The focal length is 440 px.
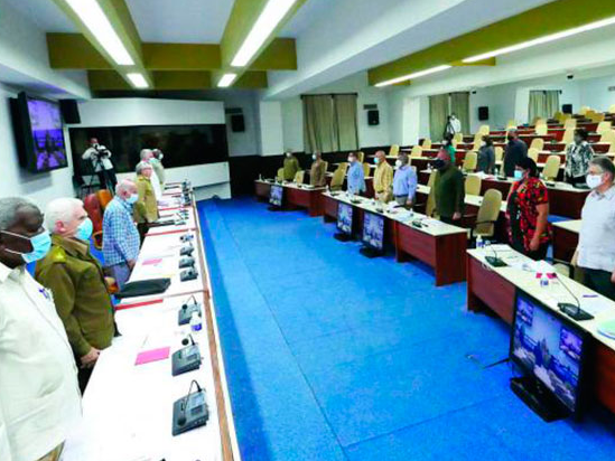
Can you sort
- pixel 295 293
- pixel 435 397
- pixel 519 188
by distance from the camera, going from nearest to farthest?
pixel 435 397 → pixel 519 188 → pixel 295 293

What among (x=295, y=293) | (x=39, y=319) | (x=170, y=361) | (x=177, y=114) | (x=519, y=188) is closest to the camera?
(x=39, y=319)

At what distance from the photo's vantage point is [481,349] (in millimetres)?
3813

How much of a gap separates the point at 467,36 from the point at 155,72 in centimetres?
736

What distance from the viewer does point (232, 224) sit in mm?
10097

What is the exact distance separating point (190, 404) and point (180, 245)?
11.0ft

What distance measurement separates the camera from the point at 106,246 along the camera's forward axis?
170 inches

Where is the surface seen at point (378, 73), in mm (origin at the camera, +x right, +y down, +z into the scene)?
(1973, -4390, 12160)

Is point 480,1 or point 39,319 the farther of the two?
point 480,1

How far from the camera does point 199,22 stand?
672cm

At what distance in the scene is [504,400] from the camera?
3.12 m

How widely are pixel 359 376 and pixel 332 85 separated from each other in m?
12.7

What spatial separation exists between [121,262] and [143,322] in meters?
1.56

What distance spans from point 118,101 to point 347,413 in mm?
10504

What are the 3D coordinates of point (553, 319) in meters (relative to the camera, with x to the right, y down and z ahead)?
(1.58, 0.57, 2.77)

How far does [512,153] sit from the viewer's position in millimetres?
8544

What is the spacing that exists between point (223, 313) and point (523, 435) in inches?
129

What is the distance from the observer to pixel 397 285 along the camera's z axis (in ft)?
17.9

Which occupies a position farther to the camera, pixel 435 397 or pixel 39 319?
pixel 435 397

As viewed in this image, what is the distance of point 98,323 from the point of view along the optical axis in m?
2.61

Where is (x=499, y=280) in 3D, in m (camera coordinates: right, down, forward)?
(1.75, 0.46, 3.96)

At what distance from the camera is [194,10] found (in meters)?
6.08
